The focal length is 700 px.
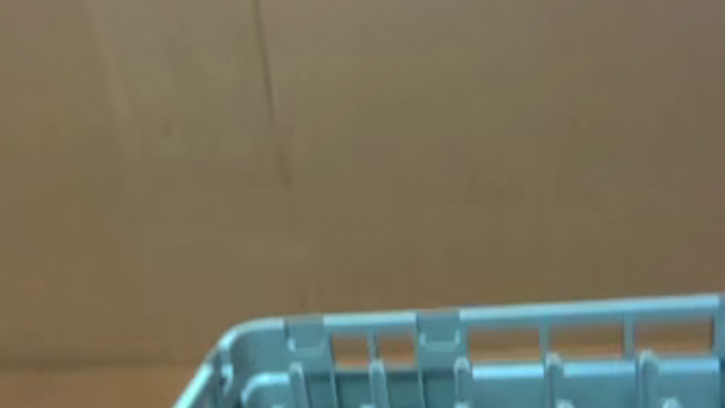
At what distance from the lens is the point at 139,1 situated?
23.42 inches

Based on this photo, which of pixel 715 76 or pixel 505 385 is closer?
pixel 505 385

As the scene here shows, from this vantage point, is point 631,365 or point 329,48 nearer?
point 631,365

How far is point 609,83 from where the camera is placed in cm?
56.4

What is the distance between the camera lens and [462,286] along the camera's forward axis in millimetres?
626

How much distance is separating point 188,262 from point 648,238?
403mm

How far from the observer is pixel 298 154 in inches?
24.17

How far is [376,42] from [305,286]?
0.227 metres

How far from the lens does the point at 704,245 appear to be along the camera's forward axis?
1.925 feet

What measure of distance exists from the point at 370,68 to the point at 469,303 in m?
0.223

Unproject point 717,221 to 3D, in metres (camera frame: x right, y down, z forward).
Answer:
(0.278, 0.015, 0.581)

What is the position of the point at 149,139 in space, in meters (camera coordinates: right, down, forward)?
(-0.194, -0.059, 0.628)

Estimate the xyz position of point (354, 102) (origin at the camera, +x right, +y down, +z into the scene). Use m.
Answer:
(-0.008, -0.084, 0.595)

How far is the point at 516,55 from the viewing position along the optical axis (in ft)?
1.860

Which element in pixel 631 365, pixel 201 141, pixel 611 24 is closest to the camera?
pixel 631 365

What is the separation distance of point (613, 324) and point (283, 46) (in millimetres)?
334

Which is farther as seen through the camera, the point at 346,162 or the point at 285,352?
the point at 346,162

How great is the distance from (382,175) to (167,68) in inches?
8.30

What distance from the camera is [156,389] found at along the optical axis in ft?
2.093

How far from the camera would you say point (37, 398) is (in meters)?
0.646

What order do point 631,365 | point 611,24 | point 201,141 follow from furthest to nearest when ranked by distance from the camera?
point 201,141
point 611,24
point 631,365

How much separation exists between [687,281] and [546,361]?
19.6 centimetres

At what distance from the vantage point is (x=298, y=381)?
0.447 m
